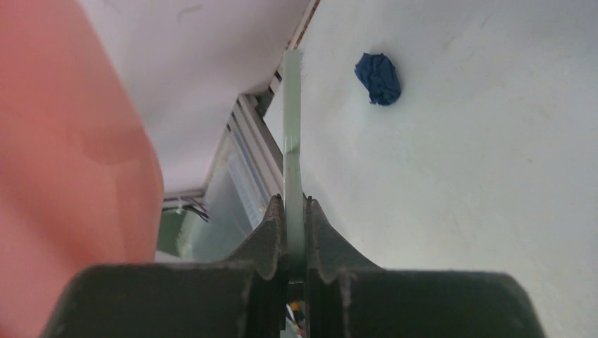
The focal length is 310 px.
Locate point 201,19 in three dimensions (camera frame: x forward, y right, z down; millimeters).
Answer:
(386, -128, -192)

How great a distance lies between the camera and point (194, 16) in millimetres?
381

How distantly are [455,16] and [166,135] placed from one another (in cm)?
45.9

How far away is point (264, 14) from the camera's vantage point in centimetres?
41.5

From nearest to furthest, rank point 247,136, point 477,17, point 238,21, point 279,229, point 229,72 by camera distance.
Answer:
point 279,229
point 477,17
point 238,21
point 229,72
point 247,136

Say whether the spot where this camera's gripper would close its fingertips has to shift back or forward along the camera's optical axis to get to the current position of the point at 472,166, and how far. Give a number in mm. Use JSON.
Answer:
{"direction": "forward", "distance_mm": 84}

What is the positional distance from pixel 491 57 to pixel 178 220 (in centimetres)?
83.6

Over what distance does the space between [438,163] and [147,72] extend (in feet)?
1.265

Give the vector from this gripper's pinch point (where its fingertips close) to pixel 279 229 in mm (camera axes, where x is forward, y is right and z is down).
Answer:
(-49, -6, 3)

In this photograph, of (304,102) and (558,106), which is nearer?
(558,106)

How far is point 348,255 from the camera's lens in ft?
0.260

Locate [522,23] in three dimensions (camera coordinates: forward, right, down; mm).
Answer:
(202, 149, -98)

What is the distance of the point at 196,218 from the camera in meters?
0.736

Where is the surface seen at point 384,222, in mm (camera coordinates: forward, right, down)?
(301, 82, 53)

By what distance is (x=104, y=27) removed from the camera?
34.7 centimetres

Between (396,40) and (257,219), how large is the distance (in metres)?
0.334

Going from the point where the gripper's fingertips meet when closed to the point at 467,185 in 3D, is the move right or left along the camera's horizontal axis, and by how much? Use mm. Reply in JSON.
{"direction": "right", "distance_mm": 132}

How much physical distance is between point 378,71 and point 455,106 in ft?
0.254

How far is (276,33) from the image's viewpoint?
447 mm

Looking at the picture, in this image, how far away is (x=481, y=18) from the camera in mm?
222

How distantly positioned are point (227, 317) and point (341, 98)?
327 millimetres

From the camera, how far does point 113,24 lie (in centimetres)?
34.9

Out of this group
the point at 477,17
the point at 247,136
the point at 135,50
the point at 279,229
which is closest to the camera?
the point at 279,229

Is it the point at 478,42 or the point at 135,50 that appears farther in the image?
the point at 135,50

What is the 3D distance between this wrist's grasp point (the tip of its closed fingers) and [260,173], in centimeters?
33.1

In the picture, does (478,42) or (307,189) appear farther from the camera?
(307,189)

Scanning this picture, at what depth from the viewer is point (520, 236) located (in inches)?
8.26
